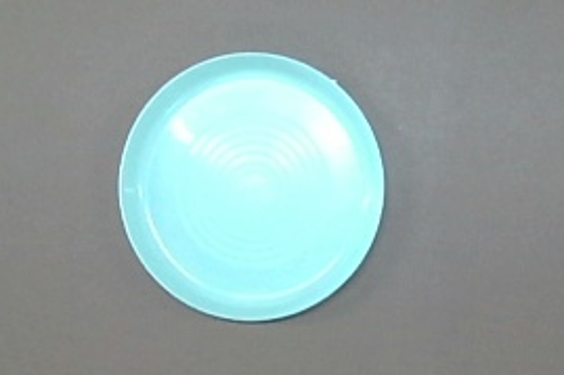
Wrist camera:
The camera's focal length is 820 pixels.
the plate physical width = 19 centimetres.
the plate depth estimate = 57 centimetres.
